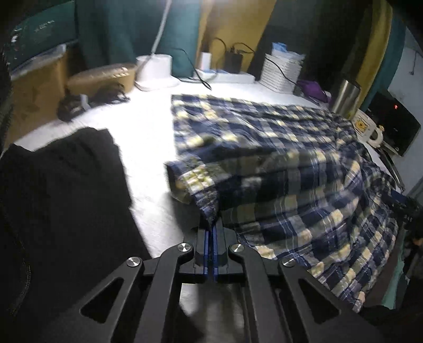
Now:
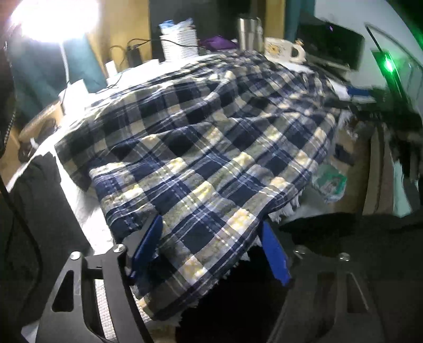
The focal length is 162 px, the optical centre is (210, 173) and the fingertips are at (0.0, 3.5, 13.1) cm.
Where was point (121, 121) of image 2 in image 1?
[280, 189]
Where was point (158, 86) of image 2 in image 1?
[315, 155]
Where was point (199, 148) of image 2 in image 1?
[333, 259]
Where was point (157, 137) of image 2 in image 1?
[311, 236]
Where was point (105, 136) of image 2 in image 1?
[257, 201]
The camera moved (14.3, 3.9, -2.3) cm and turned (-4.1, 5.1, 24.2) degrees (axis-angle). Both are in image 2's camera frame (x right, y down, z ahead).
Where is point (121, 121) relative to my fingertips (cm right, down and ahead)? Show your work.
Same point in image 1: (280, 189)
Lens distortion: too large to triangulate
Depth ~ 15.3 cm
Right of the camera ~ -9.8 cm
Down from the camera ~ -5.8 cm
From the fingertips = (right, down, depth) - fingertips = (-9.8, -5.8, 15.3) - (0.0, 3.5, 13.1) = (-9.8, -9.3, 2.2) cm
Between the fingers? no
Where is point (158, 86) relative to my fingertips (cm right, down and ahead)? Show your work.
Same point in image 1: (315, 155)
Lens distortion: too large to triangulate
Depth ~ 17.2 cm
Right of the camera ~ -6.4 cm
Down from the camera ~ -10.8 cm
From the fingertips = (right, down, depth) - fingertips = (-6.4, -10.8, 17.2) - (0.0, 3.5, 13.1) = (-6.4, -14.3, 4.1) cm
Between the fingers? no
